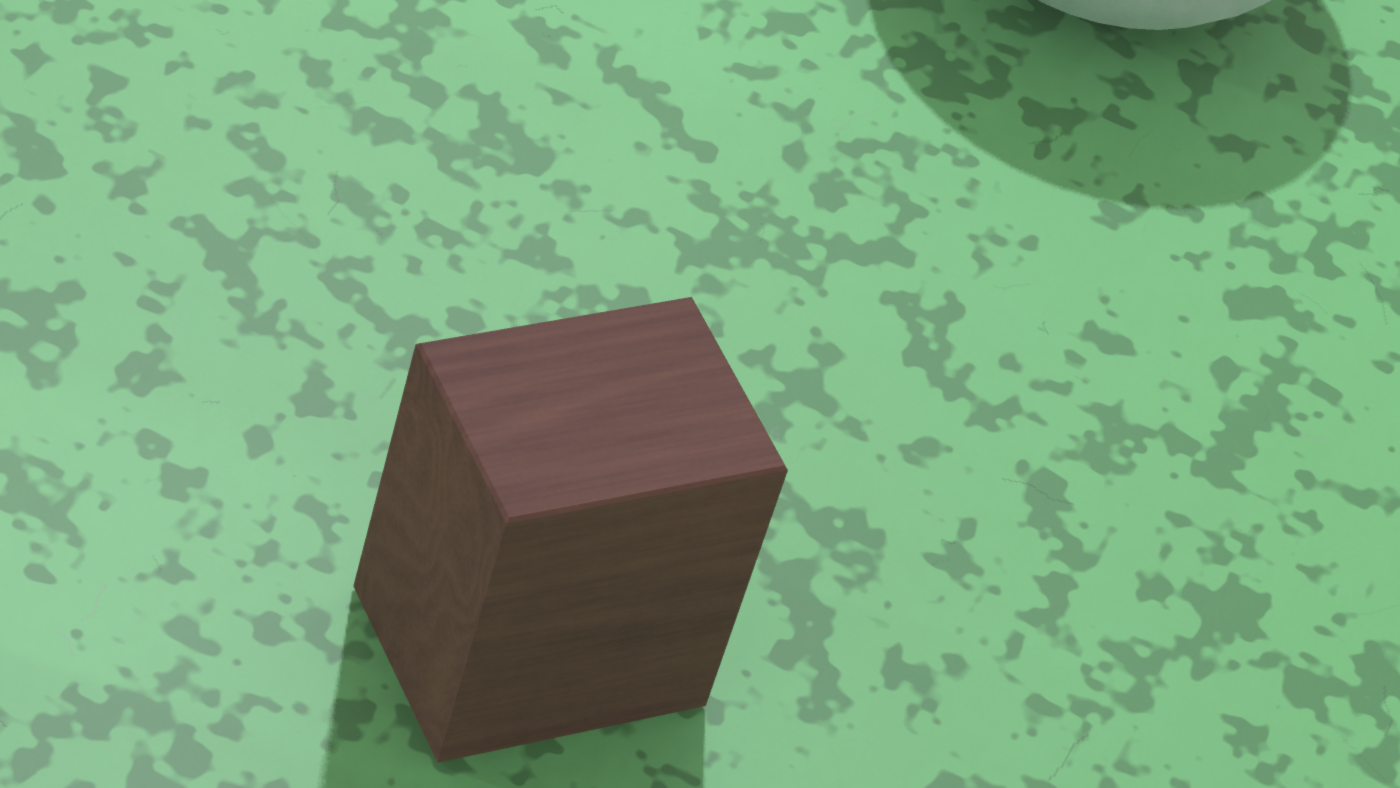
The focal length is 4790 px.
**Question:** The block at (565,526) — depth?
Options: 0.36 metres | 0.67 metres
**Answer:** 0.67 metres

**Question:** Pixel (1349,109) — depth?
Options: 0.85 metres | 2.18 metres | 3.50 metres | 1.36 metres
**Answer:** 0.85 metres

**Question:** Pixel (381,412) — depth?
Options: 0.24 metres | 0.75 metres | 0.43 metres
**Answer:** 0.75 metres

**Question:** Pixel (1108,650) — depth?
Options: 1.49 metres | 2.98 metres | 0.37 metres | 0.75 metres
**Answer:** 0.75 metres

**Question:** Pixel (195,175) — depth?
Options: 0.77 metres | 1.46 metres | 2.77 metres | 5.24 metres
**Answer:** 0.77 metres

